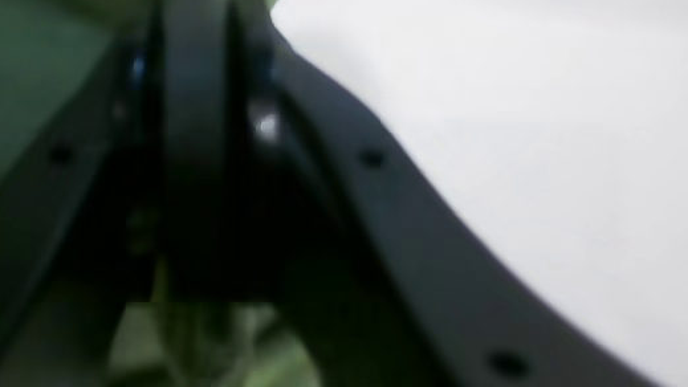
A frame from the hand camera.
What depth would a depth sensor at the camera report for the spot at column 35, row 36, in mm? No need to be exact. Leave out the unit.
124
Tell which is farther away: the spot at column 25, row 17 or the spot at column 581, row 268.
spot at column 581, row 268
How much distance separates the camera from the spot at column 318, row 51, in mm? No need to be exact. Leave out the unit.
168
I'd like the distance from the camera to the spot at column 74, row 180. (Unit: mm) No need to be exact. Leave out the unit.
77
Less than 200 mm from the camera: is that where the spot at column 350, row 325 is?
Yes
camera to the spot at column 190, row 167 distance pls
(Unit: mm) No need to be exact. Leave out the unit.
87
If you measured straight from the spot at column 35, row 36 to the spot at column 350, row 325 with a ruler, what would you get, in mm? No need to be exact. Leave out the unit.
84
